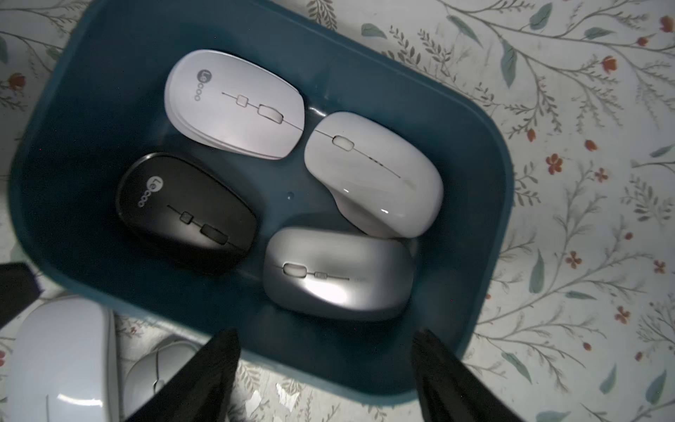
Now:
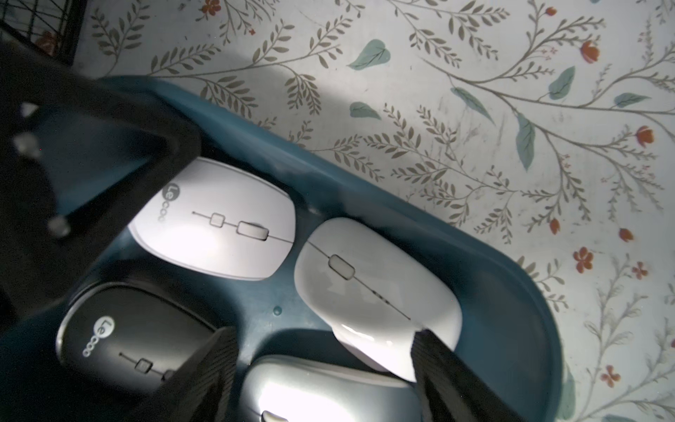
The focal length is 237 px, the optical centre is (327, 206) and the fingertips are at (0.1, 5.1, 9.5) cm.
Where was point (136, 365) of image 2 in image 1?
[180, 216]
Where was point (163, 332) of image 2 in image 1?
[202, 195]
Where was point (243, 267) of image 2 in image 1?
[263, 145]
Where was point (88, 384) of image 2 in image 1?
[141, 235]
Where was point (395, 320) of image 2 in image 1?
[388, 178]
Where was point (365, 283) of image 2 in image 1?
[362, 152]
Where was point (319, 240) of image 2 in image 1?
[323, 127]
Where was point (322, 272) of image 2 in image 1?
[328, 149]
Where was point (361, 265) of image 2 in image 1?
[359, 140]
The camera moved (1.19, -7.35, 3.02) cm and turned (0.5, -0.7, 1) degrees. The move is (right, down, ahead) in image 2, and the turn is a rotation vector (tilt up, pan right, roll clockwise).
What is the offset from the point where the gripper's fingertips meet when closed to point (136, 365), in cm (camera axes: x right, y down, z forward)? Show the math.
In image 1: (180, 216)
Lens distortion: small
Without the rotation = (180, 216) rotated by (-0.5, 0.7, -1) degrees = (184, 221)
Disparity in y = 221 - 365 = -144 px
Pixels from centre = 221 - 206 = 15 px
Depth = (focal length * move down - pixels from centre * move ahead) / disparity = (237 * (-7.35) - 15 * 3.02) / (-144) = (-1741.95 - 45.3) / (-144) = -1787.25 / (-144) = 12.4 cm
Right of the camera: about -10.0 cm
Down from the camera: about 7.8 cm
Offset = (right, down, depth) - fingertips = (-10.0, 7.8, 12.4) - (0.1, 5.1, 9.5) = (-10.1, 2.7, 2.9) cm
Between the fingers? no
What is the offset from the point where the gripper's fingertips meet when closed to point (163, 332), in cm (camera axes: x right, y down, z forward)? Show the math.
In image 1: (202, 195)
Lens distortion: small
Without the rotation = (202, 195) rotated by (-0.5, 0.7, -1) degrees = (206, 199)
Disparity in y = 199 - 332 = -133 px
Pixels from centre = 199 - 206 = -7 px
Depth = (focal length * move down - pixels from centre * move ahead) / disparity = (237 * (-7.35) - (-7) * 3.02) / (-133) = (-1741.95 - (-21.14)) / (-133) = -1720.81 / (-133) = 12.9 cm
Right of the camera: about -8.9 cm
Down from the camera: about 6.4 cm
Offset = (right, down, depth) - fingertips = (-8.9, 6.4, 12.9) - (0.1, 5.1, 9.5) = (-9.0, 1.3, 3.4) cm
Between the fingers? no
